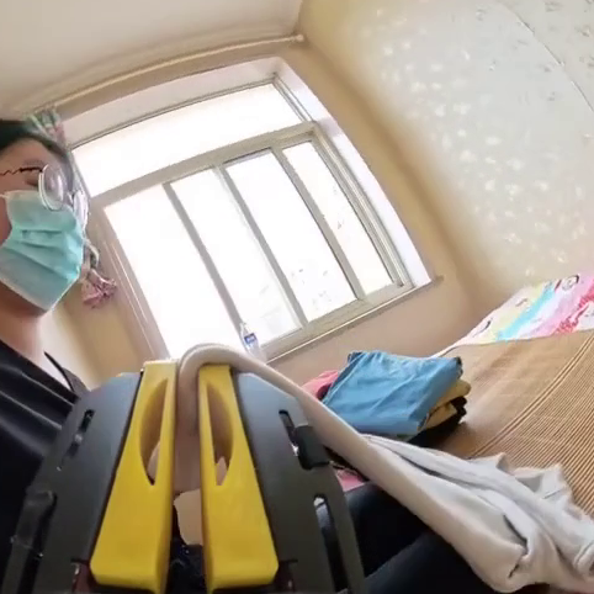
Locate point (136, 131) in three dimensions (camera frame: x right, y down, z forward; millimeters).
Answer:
(-1103, -1312, 2314)

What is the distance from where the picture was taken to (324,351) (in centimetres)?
196.1

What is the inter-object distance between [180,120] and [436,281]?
213.2 centimetres

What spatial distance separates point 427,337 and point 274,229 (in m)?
1.177

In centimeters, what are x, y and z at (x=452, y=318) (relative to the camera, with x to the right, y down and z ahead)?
(103.5, 10.1, 225.1)

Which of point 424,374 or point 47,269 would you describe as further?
point 424,374

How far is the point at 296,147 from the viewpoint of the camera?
2.596 m

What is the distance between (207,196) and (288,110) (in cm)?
109.3

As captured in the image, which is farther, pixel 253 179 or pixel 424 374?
pixel 253 179

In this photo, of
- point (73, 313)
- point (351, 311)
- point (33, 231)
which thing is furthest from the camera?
point (351, 311)

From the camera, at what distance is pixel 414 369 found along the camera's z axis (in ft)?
2.800

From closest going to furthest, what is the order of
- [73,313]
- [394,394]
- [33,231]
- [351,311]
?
[33,231], [394,394], [73,313], [351,311]

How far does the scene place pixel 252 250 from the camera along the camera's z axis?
222.8cm

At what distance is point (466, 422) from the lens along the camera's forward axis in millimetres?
843

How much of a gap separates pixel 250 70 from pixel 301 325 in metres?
2.009

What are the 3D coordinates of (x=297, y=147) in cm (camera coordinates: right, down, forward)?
(5.7, -113.3, 259.9)

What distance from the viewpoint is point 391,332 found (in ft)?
6.914

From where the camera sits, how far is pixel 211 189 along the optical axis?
7.532 ft

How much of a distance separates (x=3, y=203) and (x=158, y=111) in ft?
8.511

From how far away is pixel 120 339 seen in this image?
1.673 meters

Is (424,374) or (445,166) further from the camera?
(445,166)

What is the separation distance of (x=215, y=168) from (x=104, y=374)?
158.2 centimetres

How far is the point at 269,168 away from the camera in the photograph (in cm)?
246.3
